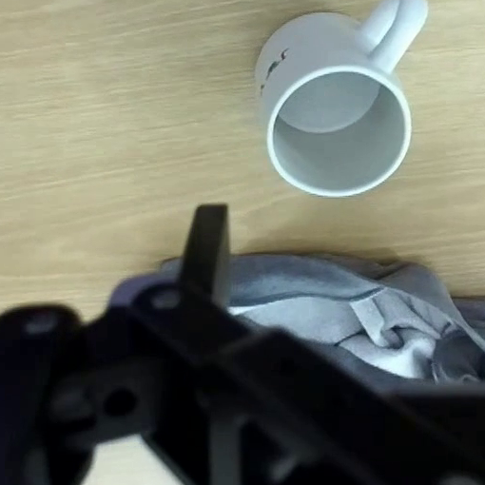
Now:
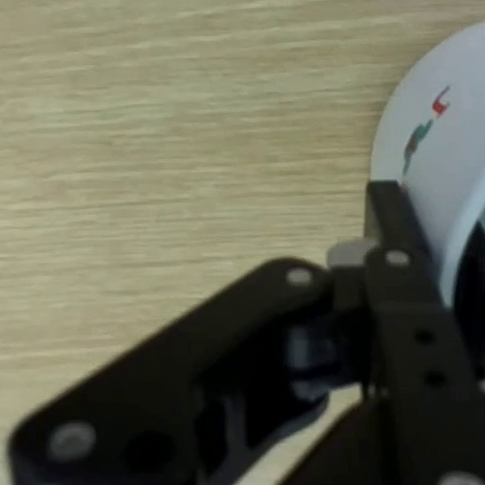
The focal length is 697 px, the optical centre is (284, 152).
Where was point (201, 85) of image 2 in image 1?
[176, 45]
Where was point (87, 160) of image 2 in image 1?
[126, 83]
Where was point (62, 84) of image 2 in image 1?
[111, 49]
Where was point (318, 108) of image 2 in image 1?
[230, 52]
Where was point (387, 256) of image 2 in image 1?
on the gripper
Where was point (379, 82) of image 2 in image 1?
[257, 38]
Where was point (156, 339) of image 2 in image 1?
on the gripper
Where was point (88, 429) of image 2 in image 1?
on the gripper
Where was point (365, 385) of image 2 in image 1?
on the gripper
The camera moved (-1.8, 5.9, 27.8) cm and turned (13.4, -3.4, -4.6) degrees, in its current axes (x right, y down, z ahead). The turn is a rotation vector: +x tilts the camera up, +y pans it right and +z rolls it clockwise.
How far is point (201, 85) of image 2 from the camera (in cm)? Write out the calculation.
In image 1: (176, 45)
Lens distortion: small
With the camera's turn undone = (176, 45) rotated by (-13.4, 3.4, 4.6) degrees = (221, 202)
Parallax in y = 202 - 85 = 117 px
Pixels from centre = 202 - 152 = 50 px
Depth = (focal length * move down - pixels from centre * move ahead) / parallax = (697 * 5.9 - 50 * 27.8) / 117 = (4112.3 - 1390) / 117 = 2722.3 / 117 = 23.3 cm
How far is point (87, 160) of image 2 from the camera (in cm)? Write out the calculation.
In image 1: (126, 83)
Lens distortion: small
With the camera's turn undone = (126, 83) rotated by (-13.4, 3.4, 4.6) degrees = (168, 236)
Parallax in x = 168 - 87 = 81 px
Pixels from centre = 168 - 284 = -116 px
Depth = (focal length * move right - pixels from centre * move ahead) / parallax = (697 * (-1.8) - (-116) * 27.8) / 81 = (-1254.6 - (-3224.8)) / 81 = 1970.2 / 81 = 24.3 cm
